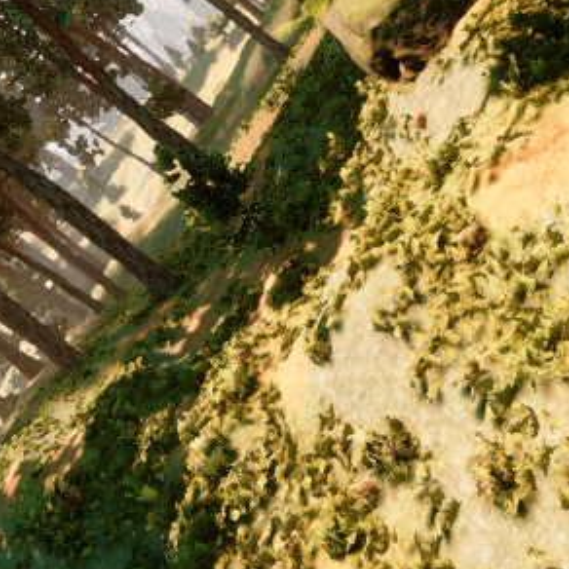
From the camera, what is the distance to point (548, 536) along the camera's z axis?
5.78 m

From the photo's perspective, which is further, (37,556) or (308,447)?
(37,556)

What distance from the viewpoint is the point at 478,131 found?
7835 mm

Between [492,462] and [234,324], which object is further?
[234,324]

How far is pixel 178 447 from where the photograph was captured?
460 inches

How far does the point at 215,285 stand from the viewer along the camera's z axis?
17.6m

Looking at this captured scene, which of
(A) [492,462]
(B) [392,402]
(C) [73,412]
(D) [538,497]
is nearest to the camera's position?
(D) [538,497]

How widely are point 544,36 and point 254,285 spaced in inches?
334

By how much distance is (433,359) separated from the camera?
7195mm

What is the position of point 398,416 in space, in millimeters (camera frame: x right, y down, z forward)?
(1330, 1485, 8012)

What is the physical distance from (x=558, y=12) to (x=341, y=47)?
21.9ft

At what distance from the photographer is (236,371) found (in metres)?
11.6

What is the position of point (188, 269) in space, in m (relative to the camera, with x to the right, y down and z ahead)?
(-3.32, -0.62, 21.21)

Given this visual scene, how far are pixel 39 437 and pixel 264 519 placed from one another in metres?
9.55

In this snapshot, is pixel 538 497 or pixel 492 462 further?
pixel 492 462

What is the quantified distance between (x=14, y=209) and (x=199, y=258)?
20.7 m

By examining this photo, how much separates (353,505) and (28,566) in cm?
868

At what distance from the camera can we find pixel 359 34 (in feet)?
35.6

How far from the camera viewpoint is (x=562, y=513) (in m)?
5.68

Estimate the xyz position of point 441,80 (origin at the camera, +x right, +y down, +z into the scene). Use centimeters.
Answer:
(259, -341, 1010)

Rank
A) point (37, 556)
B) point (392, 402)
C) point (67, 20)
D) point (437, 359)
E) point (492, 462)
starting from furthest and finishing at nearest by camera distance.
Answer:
point (67, 20) → point (37, 556) → point (392, 402) → point (437, 359) → point (492, 462)

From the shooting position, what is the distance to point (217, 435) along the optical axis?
1043 cm

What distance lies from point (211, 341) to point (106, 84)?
34.2 feet
